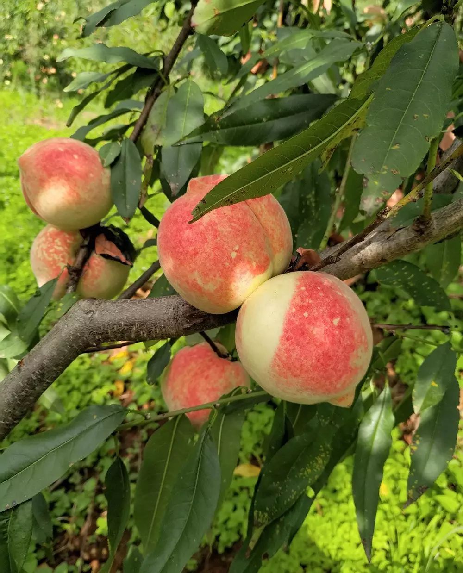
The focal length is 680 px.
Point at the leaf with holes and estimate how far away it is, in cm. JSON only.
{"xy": [407, 111], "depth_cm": 30.4}
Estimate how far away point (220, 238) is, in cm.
37.3
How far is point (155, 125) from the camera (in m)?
0.536
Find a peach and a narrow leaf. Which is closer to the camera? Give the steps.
Peach: at (223, 248), depth ≈ 37.3 cm
Narrow leaf: at (281, 160), depth ≈ 30.9 cm
Compare the depths: 30.9 < 37.3
Answer: narrow leaf
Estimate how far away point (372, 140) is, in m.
0.301
